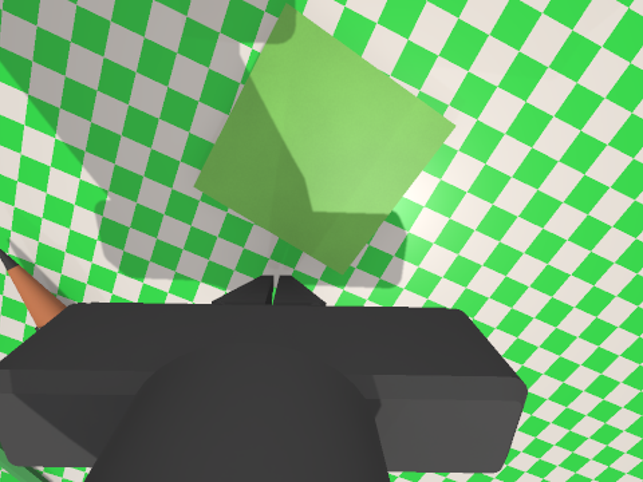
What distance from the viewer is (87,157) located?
14.4cm

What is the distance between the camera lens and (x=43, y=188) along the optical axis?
0.487 ft

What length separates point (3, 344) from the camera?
18.0 centimetres

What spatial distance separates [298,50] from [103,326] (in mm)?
119

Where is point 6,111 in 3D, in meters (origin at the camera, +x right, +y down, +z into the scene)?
(-0.139, -0.057, 0.136)

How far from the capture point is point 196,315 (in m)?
0.103

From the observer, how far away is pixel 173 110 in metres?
0.138

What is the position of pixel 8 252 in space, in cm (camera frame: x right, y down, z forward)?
(-16.2, 0.6, 16.0)

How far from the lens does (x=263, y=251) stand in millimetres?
163

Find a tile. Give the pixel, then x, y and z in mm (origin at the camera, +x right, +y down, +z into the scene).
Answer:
[319, 143], at (-2, -41, 141)

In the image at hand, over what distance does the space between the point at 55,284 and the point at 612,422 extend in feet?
1.065

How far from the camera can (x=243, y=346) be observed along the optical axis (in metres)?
0.069

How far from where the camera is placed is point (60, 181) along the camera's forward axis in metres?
0.148
